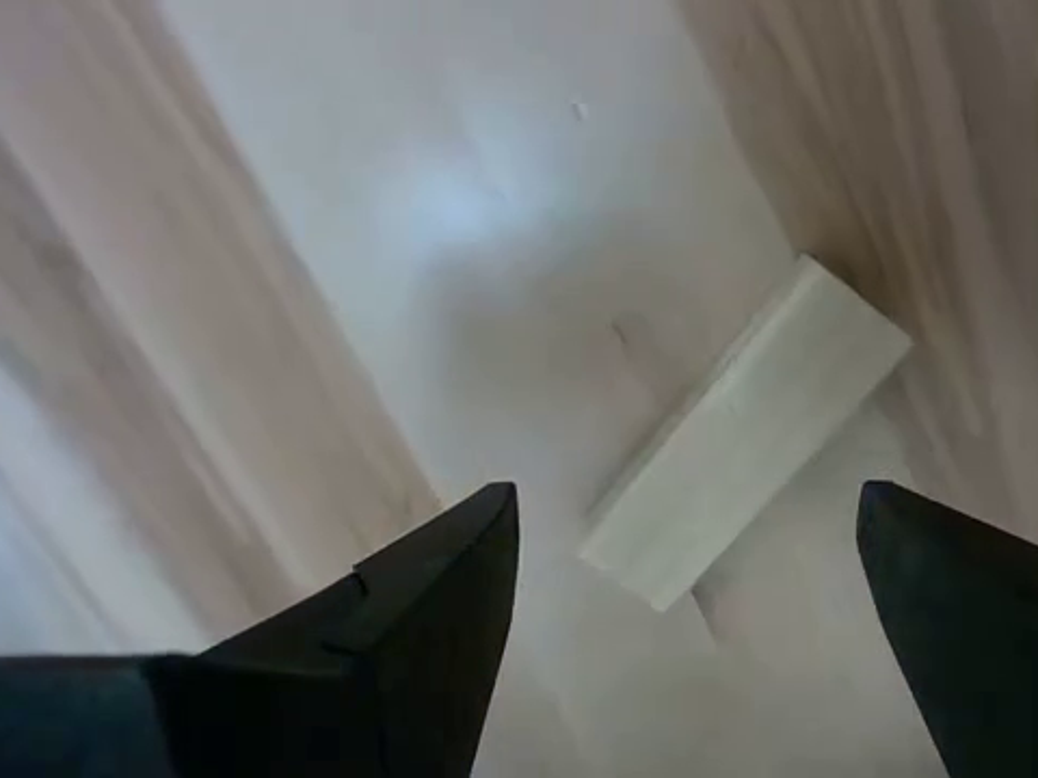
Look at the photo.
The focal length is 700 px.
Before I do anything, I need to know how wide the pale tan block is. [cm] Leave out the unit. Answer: 2.7
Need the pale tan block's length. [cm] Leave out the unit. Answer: 8.0
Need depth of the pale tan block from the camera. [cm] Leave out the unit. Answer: 14.6
